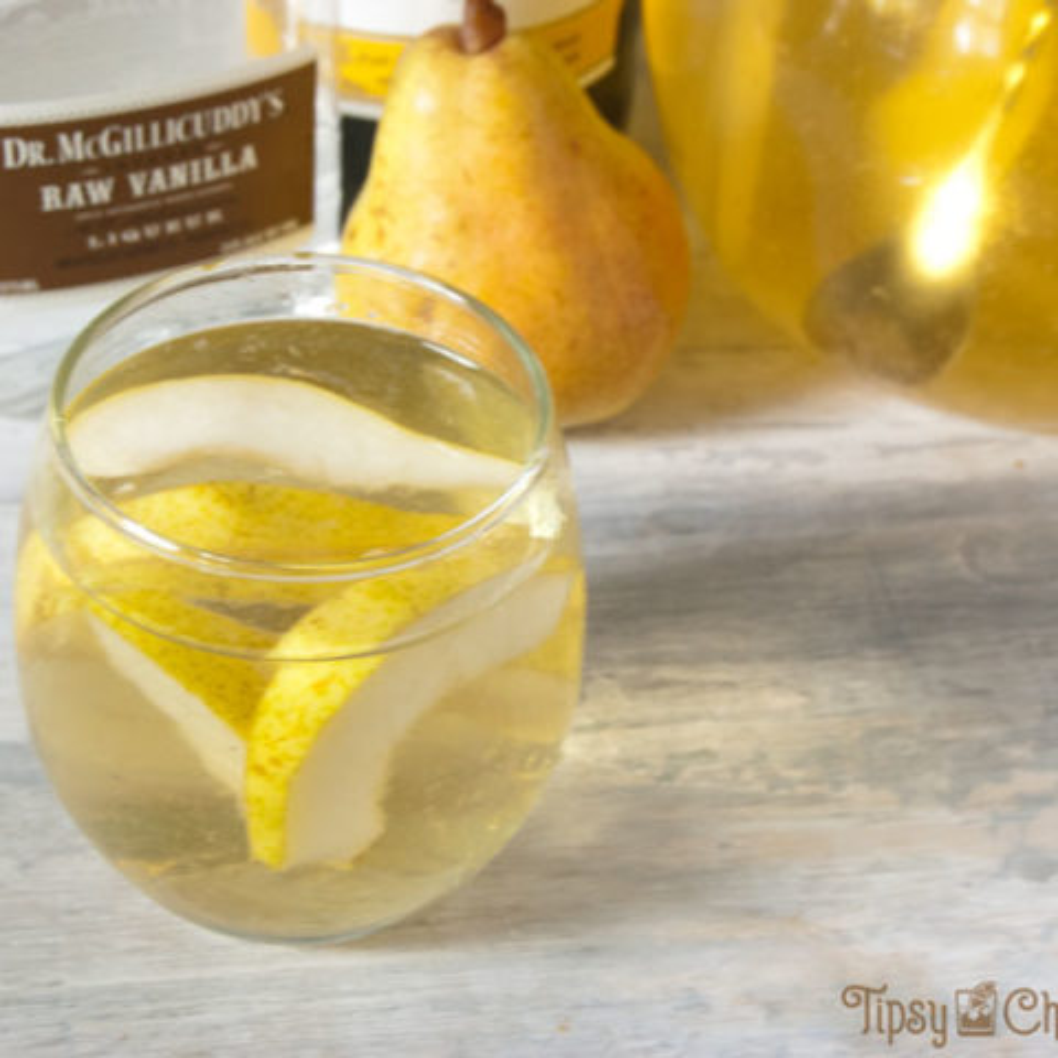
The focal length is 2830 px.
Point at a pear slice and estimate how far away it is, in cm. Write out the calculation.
Pixel: (272, 437)
Edges: (73, 419), (514, 463)
Size in pixels = √((514 − 73)² + (463 − 419)²) = 443 px
Physical size ≈ 7.4 cm
Depth = focal length × physical size ÷ size in pixels = 2830 × 7.4 ÷ 443 = 47.3 cm
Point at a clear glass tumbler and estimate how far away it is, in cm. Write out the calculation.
Pixel: (300, 594)
Edges: (300, 256), (300, 937)
Size in pixels = 937 − 256 = 681 px
Physical size ≈ 10.7 cm
Depth = focal length × physical size ÷ size in pixels = 2830 × 10.7 ÷ 681 = 44.5 cm
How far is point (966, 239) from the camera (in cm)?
53.9
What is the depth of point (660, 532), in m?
0.568
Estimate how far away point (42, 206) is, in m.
0.559
